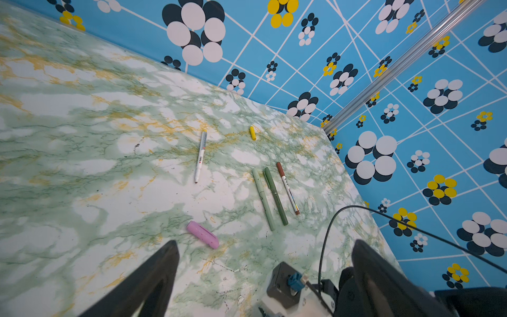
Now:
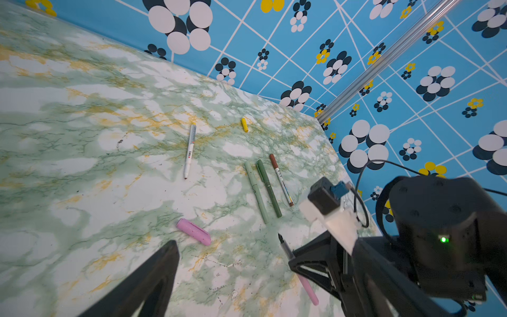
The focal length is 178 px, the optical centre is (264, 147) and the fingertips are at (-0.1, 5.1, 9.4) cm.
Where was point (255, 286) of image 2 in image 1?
[261, 293]
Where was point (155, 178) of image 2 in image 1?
[168, 181]
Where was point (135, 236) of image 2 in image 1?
[148, 236]
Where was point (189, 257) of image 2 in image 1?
[197, 260]
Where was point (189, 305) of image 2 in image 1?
[196, 307]
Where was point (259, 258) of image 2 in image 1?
[265, 265]
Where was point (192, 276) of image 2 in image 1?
[200, 278]
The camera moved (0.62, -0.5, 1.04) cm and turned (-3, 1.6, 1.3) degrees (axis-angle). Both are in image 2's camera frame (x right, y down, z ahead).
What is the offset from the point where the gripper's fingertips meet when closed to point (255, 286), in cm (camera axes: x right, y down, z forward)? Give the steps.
In image 1: (261, 293)
Lens distortion: small
Corrected for the turn = (261, 293) rotated by (3, -1.6, -1.3) degrees = (259, 278)
Shift in y = 278 − 286 = -8 px, too small to triangulate
Depth ≈ 29.2 cm
Right of the camera ≈ -1.5 cm
Down from the camera ≈ 21.5 cm
From the fingertips = (right, down, depth) − fingertips = (-1.5, 21.5, 29.2) − (-0.1, 5.1, 9.4) = (-1.4, 16.4, 19.8) cm
If I closed now, would that point be between the fingertips? no
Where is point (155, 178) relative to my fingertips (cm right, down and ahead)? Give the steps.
In image 1: (168, 181)
Lens distortion: small
Corrected for the turn = (168, 181) rotated by (3, -1.6, -1.3) degrees = (163, 174)
Shift in x = 163 − 155 = 8 px, too small to triangulate
Depth ≈ 29.0 cm
Right of the camera ≈ -17.9 cm
Down from the camera ≈ 4.8 cm
From the fingertips = (right, down, depth) − fingertips = (-17.9, 4.8, 29.0) − (-0.1, 5.1, 9.4) = (-17.8, -0.3, 19.6) cm
If I closed now, would that point be between the fingertips? no
